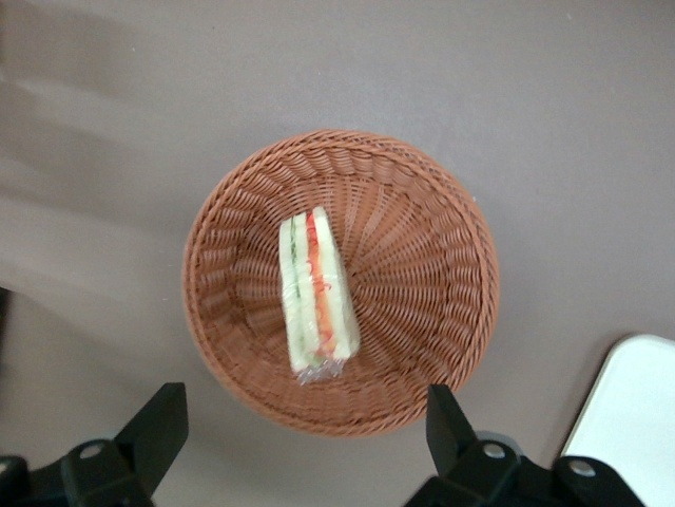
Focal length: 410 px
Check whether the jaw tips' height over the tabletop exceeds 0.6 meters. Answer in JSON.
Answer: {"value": false}
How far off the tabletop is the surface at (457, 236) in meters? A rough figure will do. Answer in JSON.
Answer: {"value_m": 0.04}
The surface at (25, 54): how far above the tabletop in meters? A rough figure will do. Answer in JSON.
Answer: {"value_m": 0.00}
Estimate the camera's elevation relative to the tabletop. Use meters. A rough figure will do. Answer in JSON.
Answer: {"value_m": 0.42}
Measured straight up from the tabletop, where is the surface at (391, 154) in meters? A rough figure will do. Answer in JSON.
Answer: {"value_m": 0.06}
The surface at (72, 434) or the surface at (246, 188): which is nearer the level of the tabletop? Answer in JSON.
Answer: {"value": "surface at (72, 434)"}
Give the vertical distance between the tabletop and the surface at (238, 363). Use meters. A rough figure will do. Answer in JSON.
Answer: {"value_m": 0.04}
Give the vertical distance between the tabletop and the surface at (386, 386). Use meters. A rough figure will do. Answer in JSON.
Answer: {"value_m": 0.03}
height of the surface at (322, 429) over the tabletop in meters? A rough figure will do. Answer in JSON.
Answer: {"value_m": 0.06}
